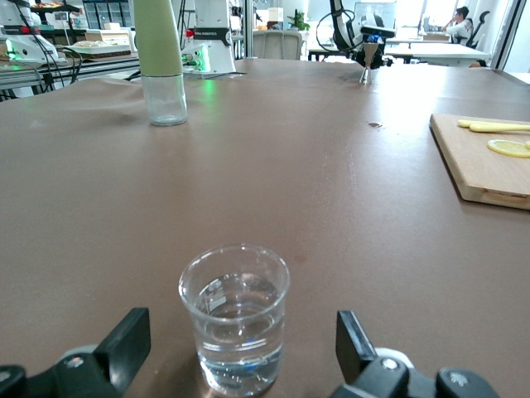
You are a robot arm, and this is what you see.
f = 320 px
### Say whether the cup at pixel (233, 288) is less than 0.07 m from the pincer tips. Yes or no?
Yes

